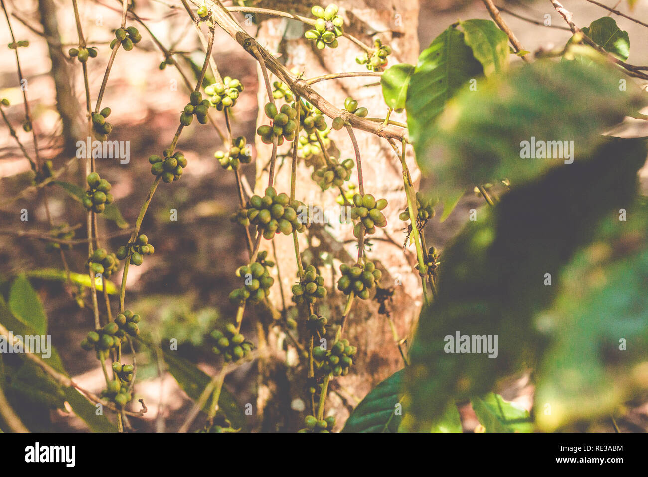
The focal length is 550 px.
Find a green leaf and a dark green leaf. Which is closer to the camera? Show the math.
Green leaf: at (437, 81), depth: about 37.7 cm
Dark green leaf: at (199, 384), depth: about 57.1 cm
Comparison: 37.7 < 57.1
Closer: green leaf
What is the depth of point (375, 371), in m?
0.596
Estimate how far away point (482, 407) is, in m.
0.423
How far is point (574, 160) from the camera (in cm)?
25.9
